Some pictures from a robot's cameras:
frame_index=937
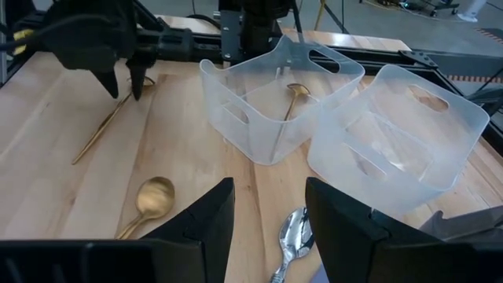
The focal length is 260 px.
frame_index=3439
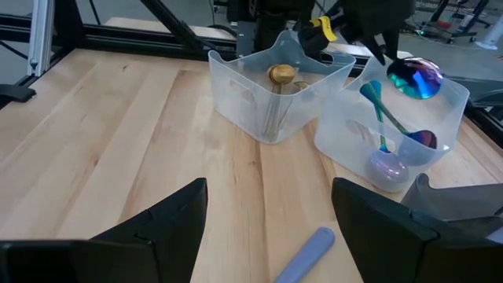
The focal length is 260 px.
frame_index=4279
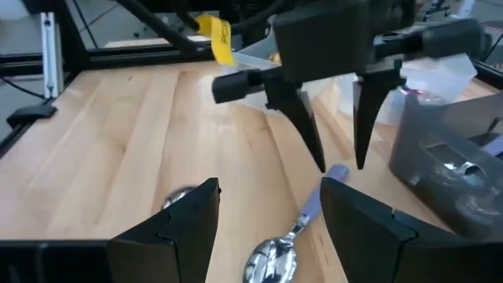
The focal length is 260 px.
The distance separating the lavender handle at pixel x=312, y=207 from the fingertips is 13.9 cm.
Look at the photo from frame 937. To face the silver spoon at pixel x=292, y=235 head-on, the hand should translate 3.1 cm right and 11.5 cm down.
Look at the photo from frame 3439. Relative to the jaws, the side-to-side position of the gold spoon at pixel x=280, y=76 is 4.0 cm right.
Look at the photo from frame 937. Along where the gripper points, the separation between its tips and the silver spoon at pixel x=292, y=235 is 10.4 cm.
